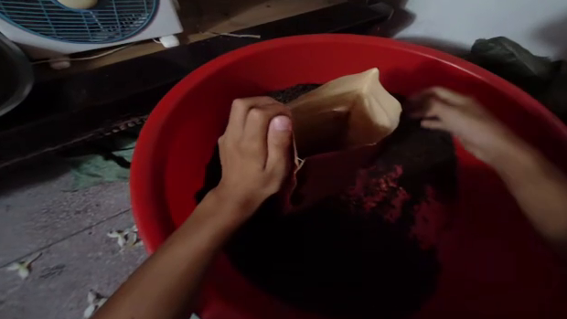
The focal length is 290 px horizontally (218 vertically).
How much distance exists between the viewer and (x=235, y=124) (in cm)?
25.0

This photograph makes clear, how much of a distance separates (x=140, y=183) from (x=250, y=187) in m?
0.177

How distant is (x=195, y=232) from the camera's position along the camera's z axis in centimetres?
28.3

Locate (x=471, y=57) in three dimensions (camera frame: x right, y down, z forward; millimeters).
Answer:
(692, -489, 979)

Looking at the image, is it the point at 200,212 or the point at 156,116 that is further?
the point at 156,116

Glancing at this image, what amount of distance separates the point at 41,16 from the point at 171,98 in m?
0.353

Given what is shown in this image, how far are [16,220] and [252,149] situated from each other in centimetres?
126.4

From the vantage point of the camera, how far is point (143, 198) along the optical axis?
363mm

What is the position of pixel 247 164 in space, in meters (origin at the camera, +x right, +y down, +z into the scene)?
(-0.031, 0.005, 0.252)

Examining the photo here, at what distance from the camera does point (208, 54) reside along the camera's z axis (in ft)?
2.206

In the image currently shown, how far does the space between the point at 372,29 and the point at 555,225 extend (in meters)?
0.859

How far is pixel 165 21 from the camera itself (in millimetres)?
578

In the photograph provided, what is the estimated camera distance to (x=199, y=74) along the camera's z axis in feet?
1.505

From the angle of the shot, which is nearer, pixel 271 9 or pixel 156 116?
pixel 156 116

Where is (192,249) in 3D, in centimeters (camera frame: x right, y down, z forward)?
(-7.9, 10.1, 27.9)

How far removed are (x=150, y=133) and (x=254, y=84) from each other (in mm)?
225

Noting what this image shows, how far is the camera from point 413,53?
1.746 ft

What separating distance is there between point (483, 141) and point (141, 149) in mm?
411

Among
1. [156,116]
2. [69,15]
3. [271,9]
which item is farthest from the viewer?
[271,9]

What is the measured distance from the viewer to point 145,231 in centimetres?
34.0

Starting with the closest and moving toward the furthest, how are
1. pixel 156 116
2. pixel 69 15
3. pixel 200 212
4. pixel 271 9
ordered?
pixel 200 212
pixel 156 116
pixel 69 15
pixel 271 9

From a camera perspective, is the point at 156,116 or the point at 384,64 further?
the point at 384,64

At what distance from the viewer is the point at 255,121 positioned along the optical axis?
0.228 metres
